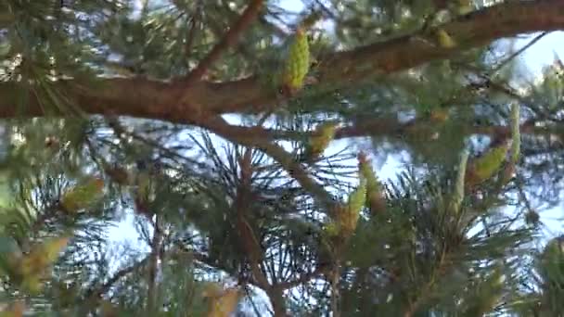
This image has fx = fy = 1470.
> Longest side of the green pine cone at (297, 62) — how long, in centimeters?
4.1 cm
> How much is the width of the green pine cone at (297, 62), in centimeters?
1.5 cm
